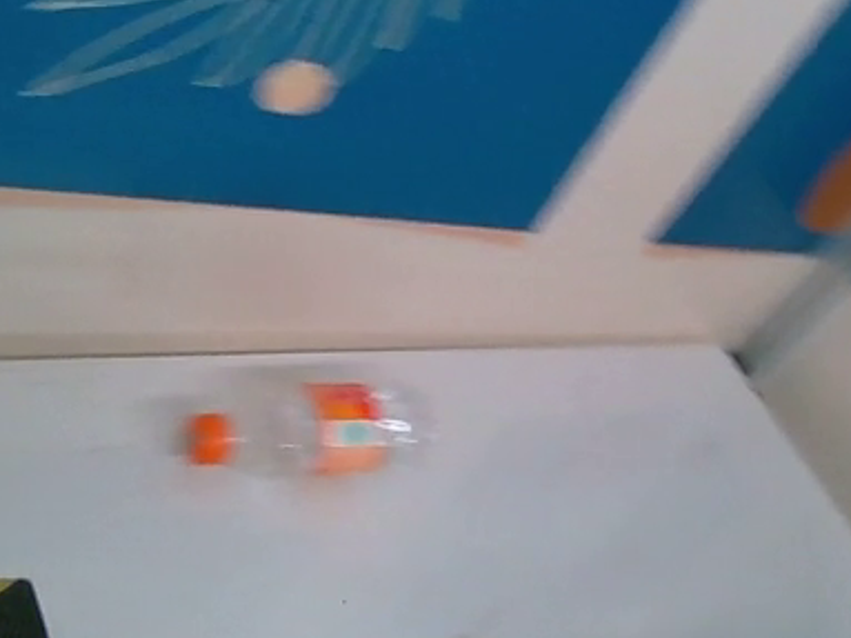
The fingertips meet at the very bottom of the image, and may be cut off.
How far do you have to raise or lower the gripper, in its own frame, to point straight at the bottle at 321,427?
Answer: 9.0 inches down.
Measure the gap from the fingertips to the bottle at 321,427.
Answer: Approximately 17.6 inches.
